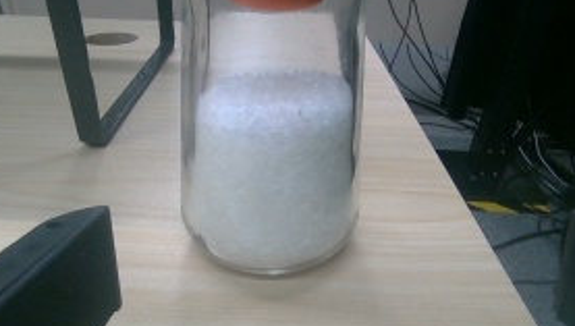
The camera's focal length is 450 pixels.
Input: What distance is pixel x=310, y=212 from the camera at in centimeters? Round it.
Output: roughly 15 cm
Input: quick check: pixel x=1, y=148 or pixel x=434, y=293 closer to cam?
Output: pixel x=434, y=293
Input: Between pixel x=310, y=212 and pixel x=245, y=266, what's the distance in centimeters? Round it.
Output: roughly 3 cm
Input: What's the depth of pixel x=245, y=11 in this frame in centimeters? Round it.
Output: roughly 13 cm
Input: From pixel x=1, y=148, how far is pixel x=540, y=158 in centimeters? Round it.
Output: roughly 142 cm
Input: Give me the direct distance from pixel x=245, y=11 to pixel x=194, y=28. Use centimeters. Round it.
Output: roughly 2 cm
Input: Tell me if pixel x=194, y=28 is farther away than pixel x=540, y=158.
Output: no
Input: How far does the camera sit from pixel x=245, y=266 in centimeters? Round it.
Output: roughly 16 cm
